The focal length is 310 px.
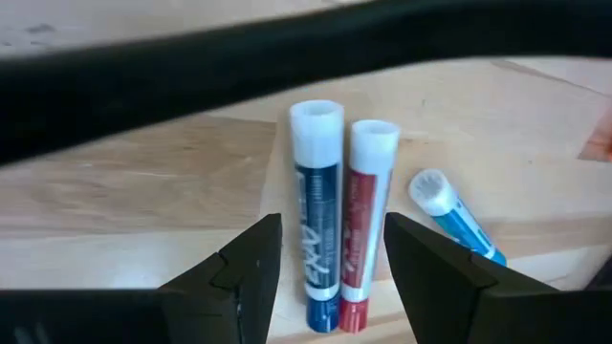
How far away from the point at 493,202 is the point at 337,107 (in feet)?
0.491

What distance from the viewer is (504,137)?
0.561 ft

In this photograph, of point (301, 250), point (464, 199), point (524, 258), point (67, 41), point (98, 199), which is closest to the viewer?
point (67, 41)

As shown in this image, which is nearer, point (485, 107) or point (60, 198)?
point (60, 198)

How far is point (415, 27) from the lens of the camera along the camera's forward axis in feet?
0.372

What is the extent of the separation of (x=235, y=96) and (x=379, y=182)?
0.061 meters

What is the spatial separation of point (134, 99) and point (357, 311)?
0.137 meters

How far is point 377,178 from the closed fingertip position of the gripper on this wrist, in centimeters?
2.5

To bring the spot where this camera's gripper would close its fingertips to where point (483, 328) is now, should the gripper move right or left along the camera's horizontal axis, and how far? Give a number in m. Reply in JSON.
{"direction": "right", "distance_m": 0.023}

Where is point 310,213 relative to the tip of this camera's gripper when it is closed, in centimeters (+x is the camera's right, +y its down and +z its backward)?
(-0.9, -0.4, -0.8)

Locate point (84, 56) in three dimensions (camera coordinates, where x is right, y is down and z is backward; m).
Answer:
(-0.059, -0.031, -0.081)

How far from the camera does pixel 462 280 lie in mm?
63

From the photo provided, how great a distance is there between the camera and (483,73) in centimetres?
14.2

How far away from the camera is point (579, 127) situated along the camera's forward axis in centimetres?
19.8

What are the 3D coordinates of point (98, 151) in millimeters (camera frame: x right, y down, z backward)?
(-64, -7, -93)

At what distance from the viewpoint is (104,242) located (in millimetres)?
107

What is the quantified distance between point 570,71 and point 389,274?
152 millimetres

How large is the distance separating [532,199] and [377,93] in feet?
0.554

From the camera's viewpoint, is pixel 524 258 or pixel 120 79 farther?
pixel 524 258

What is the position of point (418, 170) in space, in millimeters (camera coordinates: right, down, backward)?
(55, -2, -155)

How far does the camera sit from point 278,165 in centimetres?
12.1

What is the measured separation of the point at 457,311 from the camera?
0.214 feet

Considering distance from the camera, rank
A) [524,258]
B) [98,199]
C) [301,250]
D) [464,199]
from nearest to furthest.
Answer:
1. [98,199]
2. [301,250]
3. [464,199]
4. [524,258]

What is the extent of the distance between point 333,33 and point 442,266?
0.258 ft

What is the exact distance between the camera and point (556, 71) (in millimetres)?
162

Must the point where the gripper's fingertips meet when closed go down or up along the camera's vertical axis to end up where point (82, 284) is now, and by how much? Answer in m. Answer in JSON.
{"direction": "down", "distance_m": 0.021}
